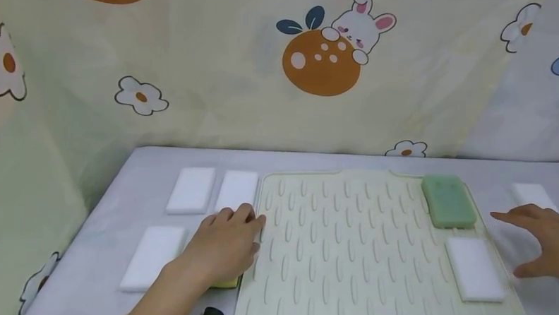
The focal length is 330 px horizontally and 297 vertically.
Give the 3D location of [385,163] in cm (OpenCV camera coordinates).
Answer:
(22.3, 1.4, 66.6)

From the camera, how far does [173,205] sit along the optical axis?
1.986 ft

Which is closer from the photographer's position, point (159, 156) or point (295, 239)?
point (295, 239)

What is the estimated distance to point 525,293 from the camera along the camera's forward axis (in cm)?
44.8

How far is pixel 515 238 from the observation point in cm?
51.2

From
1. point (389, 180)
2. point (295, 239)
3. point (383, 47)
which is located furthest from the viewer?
point (389, 180)

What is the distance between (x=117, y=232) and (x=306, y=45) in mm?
442

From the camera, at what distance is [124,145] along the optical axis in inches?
27.05

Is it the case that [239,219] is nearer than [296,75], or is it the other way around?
[239,219]

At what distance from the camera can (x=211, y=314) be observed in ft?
1.506

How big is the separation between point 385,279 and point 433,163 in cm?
32.0

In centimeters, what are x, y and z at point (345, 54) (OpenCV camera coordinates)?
(10.6, -18.6, 51.2)

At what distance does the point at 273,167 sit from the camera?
668mm

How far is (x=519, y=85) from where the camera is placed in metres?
0.531

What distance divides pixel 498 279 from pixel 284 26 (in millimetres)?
541

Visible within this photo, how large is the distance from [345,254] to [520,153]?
0.499 metres

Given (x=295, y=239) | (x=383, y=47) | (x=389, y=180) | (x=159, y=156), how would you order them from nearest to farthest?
(x=383, y=47) < (x=295, y=239) < (x=389, y=180) < (x=159, y=156)

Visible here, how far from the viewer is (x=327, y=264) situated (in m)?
0.511

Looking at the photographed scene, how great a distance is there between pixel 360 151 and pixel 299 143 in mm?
130

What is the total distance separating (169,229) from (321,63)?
381 mm

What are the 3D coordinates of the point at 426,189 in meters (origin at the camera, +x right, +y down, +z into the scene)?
(0.274, 0.066, 0.584)

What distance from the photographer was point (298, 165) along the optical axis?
673 millimetres
